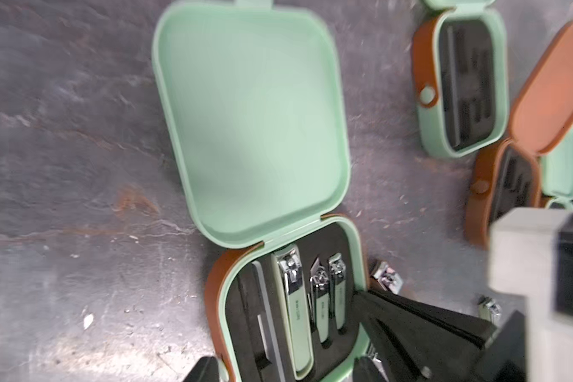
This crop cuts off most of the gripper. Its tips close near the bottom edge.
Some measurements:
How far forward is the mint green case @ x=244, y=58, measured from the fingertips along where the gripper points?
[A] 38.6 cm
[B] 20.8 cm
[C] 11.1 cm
[C]
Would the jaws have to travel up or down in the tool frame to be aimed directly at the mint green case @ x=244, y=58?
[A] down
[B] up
[B]
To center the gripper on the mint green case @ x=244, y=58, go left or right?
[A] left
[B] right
[A]
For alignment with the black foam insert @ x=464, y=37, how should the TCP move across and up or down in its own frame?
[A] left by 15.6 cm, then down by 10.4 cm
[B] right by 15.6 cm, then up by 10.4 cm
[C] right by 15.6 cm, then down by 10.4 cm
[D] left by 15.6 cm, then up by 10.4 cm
[B]
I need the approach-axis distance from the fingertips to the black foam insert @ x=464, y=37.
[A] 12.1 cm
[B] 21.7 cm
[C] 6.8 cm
[B]
